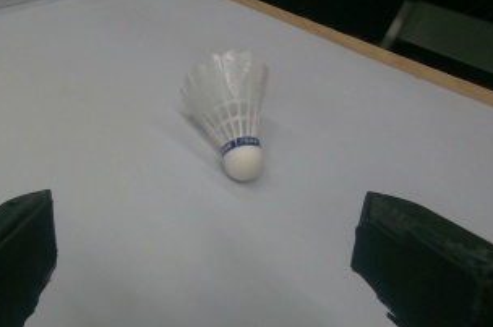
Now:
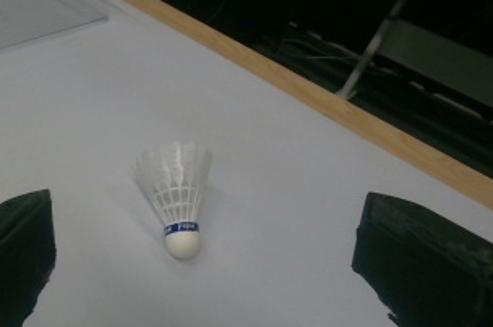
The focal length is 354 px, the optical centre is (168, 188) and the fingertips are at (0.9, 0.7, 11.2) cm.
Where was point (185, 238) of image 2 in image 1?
[248, 153]
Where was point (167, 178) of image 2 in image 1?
[223, 91]
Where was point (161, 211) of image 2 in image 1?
[216, 130]
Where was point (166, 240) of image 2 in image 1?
[223, 159]
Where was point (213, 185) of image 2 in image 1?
[267, 116]
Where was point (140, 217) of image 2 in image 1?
[190, 144]
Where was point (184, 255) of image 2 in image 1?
[244, 176]
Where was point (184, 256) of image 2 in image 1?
[243, 177]
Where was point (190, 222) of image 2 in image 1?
[251, 137]
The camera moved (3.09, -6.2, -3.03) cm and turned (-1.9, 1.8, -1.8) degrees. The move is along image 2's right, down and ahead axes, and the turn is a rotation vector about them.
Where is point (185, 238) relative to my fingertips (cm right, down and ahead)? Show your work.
Same point in image 1: (248, 153)
Lens distortion: small
With the camera's turn undone = (248, 153) rotated by (1.9, -1.8, 1.8) degrees = (238, 144)
Disparity in y = 144 - 238 = -94 px
Pixels from centre = 144 - 188 = -44 px
Depth = (focal length · move down - pixels from centre · move ahead) / disparity = (354 · (-6.2) - (-44) · (-3.03)) / (-94) = (-2194.8 - 133.32) / (-94) = -2328.12 / (-94) = 24.8 cm
Right of the camera = (x - centre x) · depth / focal length = (185 - 168) · 24.8 / 354 = 1.2 cm
Down from the camera = (y - centre y) · depth / focal length = (238 - 188) · 24.8 / 354 = 3.5 cm
From the fingertips = (right, down, depth) - fingertips = (1.2, 3.5, 24.8) - (0.9, 0.7, 11.2) = (0.3, 2.8, 13.6) cm
Would closing now pinch that exact spot? no
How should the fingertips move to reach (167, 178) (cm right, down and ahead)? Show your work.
Same point in image 1: (223, 91)
Lens distortion: small
With the camera's turn undone = (223, 91) rotated by (1.9, -1.8, 1.8) degrees = (215, 80)
Disparity in y = 80 - 178 = -98 px
Pixels from centre = 80 - 188 = -108 px
Depth = (focal length · move down - pixels from centre · move ahead) / disparity = (354 · (-6.2) - (-108) · (-3.03)) / (-98) = (-2194.8 - 327.24) / (-98) = -2522.04 / (-98) = 25.7 cm
Right of the camera = (x - centre x) · depth / focal length = (167 - 168) · 25.7 / 354 = -0.1 cm
Down from the camera = (y - centre y) · depth / focal length = (178 - 188) · 25.7 / 354 = -0.7 cm
From the fingertips = (right, down, depth) - fingertips = (-0.1, -0.7, 25.7) - (0.9, 0.7, 11.2) = (-1.0, -1.4, 14.5) cm
Would closing now pinch that exact spot? no
